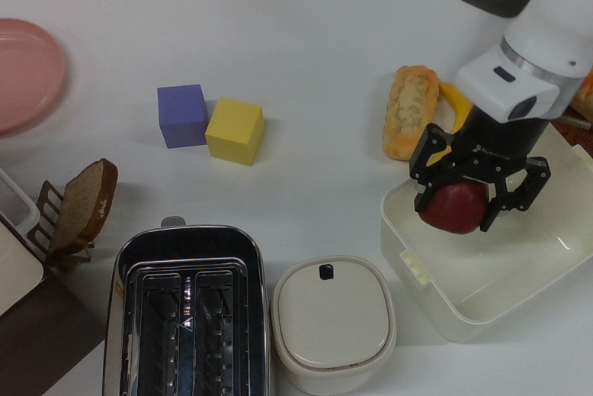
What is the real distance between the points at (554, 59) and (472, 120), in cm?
10.9
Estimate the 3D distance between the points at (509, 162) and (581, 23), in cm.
17.8
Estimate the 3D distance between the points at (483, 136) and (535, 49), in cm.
10.4
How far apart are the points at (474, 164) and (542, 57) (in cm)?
14.2
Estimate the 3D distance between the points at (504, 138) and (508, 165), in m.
0.059
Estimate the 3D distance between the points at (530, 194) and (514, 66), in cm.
17.3
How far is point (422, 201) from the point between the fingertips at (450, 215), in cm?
4.6
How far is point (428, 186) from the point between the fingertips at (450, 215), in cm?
6.1
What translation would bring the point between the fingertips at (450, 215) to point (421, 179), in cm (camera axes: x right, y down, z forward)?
-3.9, -3.9, -4.1
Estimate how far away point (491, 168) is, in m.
0.725
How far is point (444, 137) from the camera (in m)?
0.712
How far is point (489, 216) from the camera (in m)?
0.772
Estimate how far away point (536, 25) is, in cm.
60.2
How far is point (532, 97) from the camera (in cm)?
60.8
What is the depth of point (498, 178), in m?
0.726
